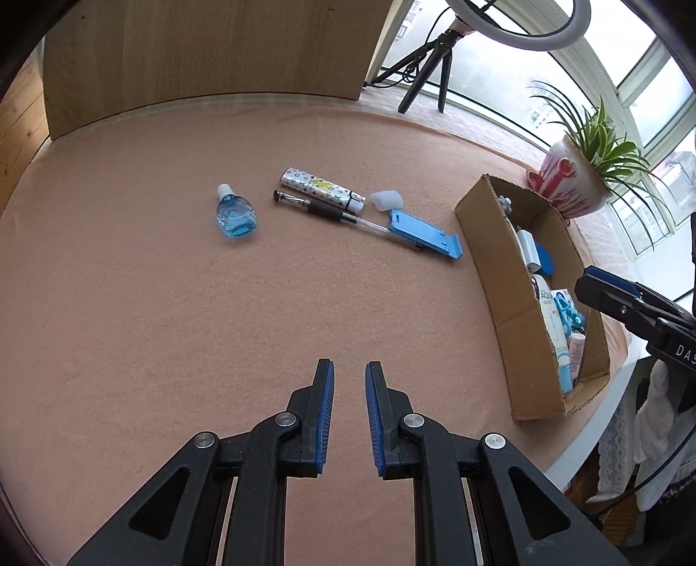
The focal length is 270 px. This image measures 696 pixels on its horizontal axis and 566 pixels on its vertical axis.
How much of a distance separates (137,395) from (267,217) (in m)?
0.177

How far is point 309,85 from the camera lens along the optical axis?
0.312 metres

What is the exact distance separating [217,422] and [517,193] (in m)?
0.390

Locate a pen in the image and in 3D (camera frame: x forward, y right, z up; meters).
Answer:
(344, 216), at (0.231, -0.004, 0.072)

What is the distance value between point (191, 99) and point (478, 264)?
447mm

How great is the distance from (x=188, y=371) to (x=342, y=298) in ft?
0.415

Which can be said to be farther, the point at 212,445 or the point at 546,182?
the point at 546,182

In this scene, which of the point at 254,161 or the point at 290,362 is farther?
the point at 254,161

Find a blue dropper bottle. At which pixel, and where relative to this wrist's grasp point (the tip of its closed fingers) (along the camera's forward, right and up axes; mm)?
[235, 216], offset (59, -89, 98)

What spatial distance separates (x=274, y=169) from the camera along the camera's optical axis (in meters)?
0.240

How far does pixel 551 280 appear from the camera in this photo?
0.308 m

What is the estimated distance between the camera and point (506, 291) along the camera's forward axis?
0.741 feet

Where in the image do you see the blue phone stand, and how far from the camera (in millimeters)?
[424, 233], 250 millimeters

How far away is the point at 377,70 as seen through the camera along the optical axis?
0.387 m

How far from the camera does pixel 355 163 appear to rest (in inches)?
10.87

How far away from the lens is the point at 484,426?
0.200m

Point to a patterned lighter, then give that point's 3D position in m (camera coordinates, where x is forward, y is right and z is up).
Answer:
[322,190], at (0.232, -0.025, 0.099)

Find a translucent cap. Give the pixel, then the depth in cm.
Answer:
[385,200], 25.1 cm

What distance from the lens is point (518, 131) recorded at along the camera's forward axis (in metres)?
0.591

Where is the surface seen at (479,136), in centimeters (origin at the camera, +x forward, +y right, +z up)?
(46.0, 28.6, 35.4)

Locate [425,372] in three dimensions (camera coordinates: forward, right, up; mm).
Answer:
(204, 61, -60)

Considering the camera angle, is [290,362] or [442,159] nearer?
[290,362]
